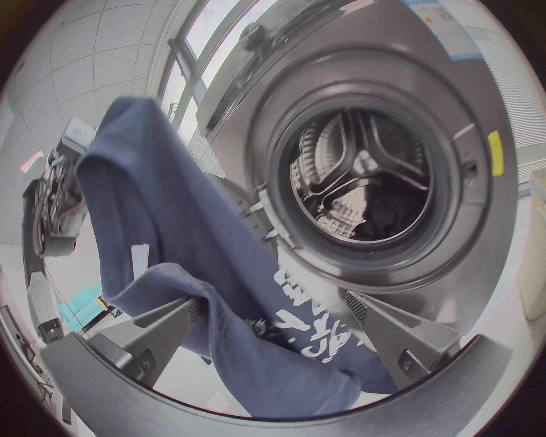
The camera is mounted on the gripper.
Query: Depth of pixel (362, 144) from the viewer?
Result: The distance from the camera to pixel (362, 144) comes out to 39.0 centimetres.
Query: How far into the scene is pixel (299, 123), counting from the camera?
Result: In this image, the depth of pixel (299, 123) is roughly 21.7 centimetres.
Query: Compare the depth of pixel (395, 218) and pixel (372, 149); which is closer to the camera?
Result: Of pixel (395, 218) and pixel (372, 149), the camera is closer to pixel (395, 218).
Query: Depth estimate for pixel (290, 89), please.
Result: Measured from the camera, pixel (290, 89) is 19.7 centimetres away.
